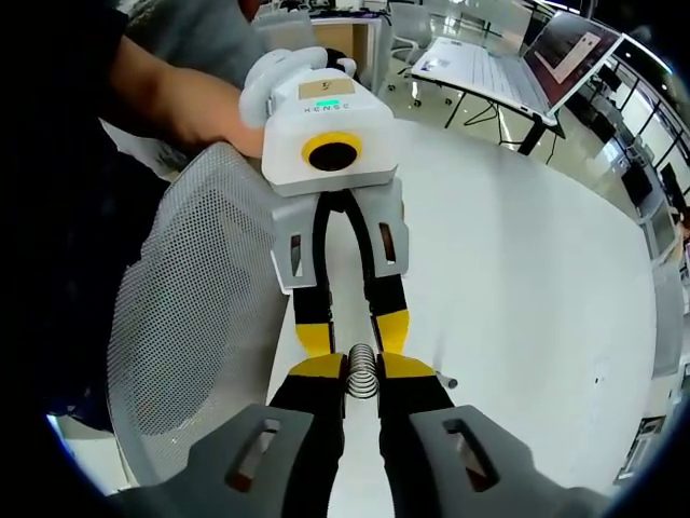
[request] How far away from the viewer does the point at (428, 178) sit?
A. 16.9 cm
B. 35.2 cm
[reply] B
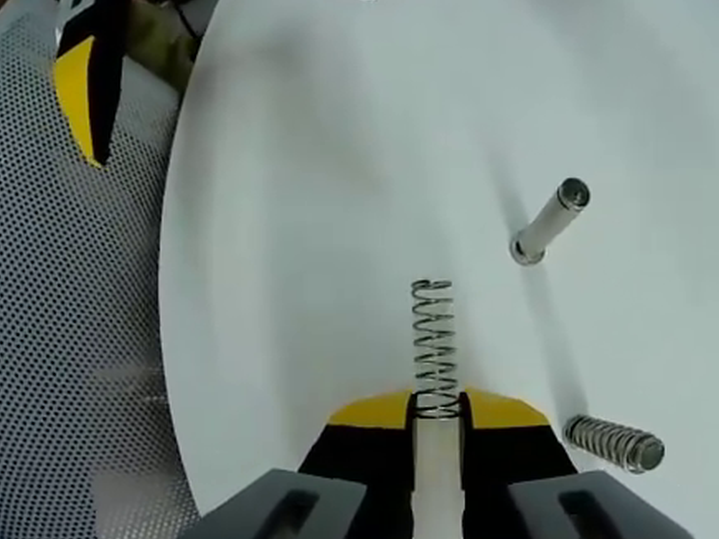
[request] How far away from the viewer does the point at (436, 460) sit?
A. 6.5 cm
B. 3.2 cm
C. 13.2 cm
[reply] C
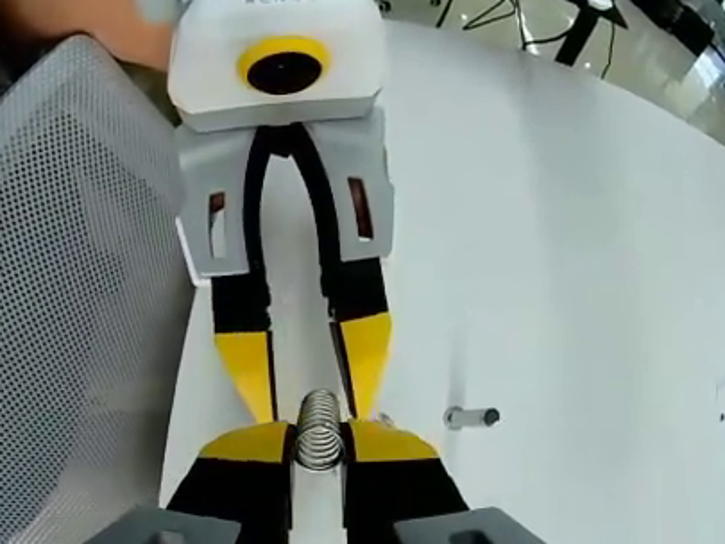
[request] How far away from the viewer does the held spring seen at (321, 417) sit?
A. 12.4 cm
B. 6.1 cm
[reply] A
